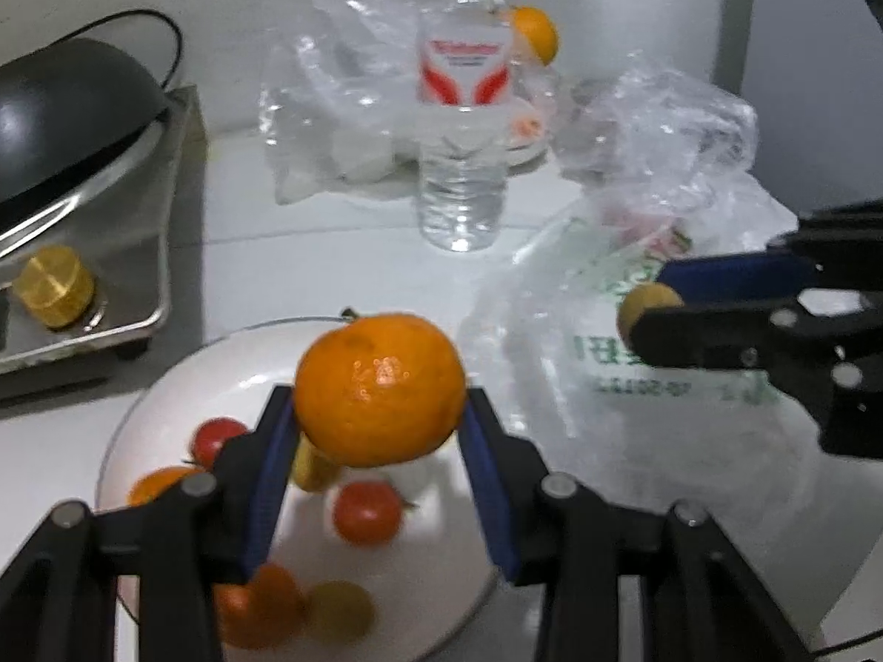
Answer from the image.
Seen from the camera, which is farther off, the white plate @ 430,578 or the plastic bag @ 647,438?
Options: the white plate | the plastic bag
the plastic bag
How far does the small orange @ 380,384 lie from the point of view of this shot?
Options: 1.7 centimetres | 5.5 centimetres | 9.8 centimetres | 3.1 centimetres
9.8 centimetres
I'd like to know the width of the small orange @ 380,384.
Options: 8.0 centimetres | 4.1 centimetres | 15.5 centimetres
4.1 centimetres
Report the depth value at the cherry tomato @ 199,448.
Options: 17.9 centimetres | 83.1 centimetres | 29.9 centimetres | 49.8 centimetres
17.9 centimetres
